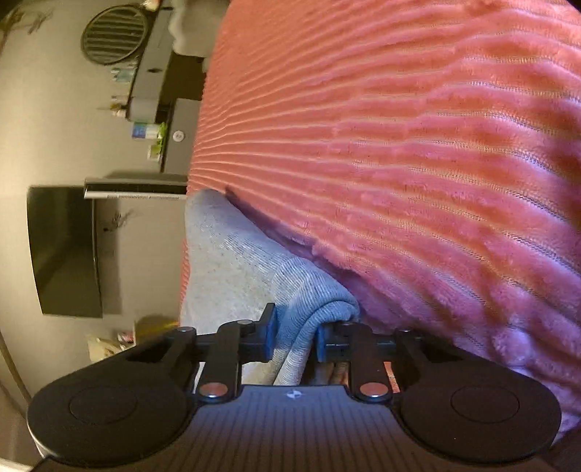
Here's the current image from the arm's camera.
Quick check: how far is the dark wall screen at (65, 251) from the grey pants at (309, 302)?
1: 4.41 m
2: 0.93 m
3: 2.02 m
3
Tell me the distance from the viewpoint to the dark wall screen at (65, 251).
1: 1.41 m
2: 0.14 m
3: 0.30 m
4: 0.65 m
1
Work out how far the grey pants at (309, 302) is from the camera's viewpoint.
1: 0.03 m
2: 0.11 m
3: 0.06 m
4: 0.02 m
2
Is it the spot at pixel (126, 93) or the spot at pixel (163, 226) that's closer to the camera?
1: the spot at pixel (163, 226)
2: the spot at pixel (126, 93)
2
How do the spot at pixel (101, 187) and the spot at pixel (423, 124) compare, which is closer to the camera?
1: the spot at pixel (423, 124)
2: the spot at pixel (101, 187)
1
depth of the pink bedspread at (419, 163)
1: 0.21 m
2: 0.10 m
2
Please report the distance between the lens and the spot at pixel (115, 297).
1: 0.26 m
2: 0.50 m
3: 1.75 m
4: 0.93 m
3
